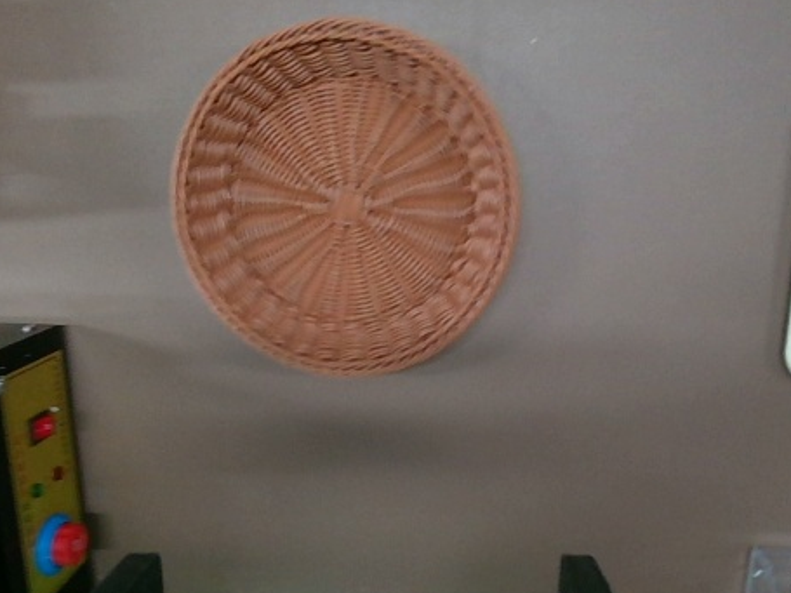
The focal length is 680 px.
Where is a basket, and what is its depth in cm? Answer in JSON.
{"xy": [348, 193], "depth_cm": 60.2}
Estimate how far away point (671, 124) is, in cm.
58.8
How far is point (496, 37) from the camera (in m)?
0.576
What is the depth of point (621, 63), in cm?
57.7
